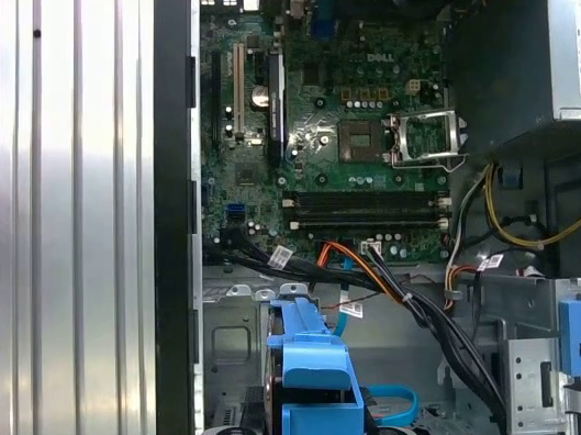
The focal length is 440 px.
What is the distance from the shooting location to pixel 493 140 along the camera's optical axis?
0.367m

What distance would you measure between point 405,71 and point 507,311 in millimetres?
246

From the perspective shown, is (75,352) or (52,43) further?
(52,43)

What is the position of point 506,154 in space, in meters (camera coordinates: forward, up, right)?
(0.386, 0.055, 0.188)

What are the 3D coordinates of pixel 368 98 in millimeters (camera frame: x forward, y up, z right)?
(426, 114, 75)

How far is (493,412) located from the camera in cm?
30.2

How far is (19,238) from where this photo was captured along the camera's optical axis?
40.8 cm

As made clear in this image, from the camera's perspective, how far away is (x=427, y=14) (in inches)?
15.33

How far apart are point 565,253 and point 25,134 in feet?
1.744

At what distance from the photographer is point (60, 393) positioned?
39.5 cm

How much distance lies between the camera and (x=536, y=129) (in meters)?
0.315

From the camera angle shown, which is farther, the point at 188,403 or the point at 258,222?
the point at 258,222

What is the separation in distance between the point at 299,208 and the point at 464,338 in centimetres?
17.7

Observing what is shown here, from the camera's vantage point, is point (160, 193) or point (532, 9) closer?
point (160, 193)

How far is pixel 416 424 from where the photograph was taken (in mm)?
394

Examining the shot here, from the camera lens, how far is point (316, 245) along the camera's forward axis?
406 millimetres

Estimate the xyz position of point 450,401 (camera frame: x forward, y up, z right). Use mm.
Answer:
(425, -182, 159)

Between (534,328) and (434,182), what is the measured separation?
17.4 centimetres

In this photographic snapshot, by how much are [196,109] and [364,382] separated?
30.7 centimetres

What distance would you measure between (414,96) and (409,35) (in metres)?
0.062

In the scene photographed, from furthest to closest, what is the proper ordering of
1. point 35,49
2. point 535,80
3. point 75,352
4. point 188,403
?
1. point 35,49
2. point 75,352
3. point 535,80
4. point 188,403

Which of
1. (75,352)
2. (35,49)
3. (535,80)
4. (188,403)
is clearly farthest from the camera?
(35,49)

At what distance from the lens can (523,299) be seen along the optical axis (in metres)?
0.315
